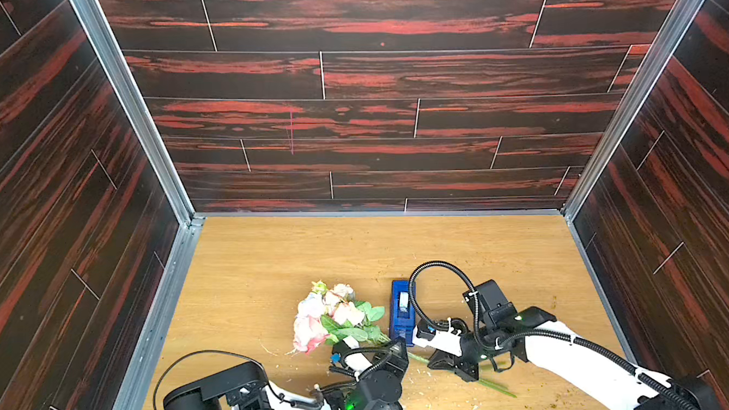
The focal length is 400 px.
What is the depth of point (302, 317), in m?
0.789
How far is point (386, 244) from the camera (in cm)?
114.6
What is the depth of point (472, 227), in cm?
118.4
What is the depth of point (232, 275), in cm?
108.3
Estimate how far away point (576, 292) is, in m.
1.051
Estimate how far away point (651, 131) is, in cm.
91.0
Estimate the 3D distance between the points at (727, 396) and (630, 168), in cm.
53.3
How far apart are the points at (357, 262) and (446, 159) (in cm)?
37.0
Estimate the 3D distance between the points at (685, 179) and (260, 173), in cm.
99.5
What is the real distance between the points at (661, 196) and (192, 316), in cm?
112.6
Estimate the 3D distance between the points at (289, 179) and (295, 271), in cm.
27.1
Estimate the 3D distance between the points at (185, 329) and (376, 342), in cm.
49.2
